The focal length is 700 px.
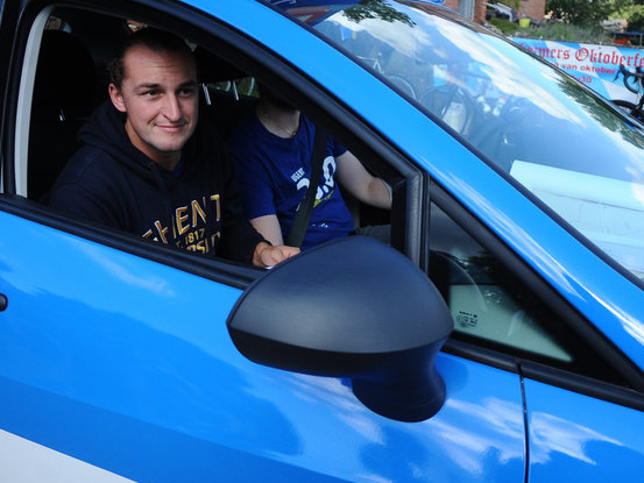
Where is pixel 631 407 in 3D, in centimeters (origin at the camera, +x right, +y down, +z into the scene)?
(45, 24, 100)

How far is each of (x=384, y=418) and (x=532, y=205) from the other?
40 centimetres

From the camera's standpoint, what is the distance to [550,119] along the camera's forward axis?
1.51 meters

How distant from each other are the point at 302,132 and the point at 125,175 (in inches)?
31.6

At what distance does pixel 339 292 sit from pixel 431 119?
428 mm

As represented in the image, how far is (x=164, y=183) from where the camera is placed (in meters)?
1.79

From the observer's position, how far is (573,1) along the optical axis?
4657 cm

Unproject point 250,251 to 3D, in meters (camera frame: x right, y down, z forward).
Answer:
(-0.20, 0.03, 1.98)

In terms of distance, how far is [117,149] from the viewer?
1.75 m

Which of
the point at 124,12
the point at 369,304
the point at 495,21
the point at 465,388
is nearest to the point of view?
the point at 369,304

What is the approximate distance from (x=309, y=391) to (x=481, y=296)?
314 millimetres

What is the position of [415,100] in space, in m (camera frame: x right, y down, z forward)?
(0.16, -0.24, 1.20)

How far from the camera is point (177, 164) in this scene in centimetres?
194

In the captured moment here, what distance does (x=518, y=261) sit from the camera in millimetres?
1048

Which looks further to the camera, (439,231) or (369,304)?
(439,231)

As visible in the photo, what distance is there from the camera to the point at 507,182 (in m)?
1.11

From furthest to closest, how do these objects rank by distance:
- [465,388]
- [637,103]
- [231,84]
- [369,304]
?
[637,103] > [231,84] > [465,388] > [369,304]

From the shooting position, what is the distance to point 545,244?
3.45 ft

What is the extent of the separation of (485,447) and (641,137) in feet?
3.41

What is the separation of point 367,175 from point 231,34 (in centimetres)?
134

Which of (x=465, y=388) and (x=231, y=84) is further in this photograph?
(x=231, y=84)

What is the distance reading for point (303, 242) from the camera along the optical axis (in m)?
2.24
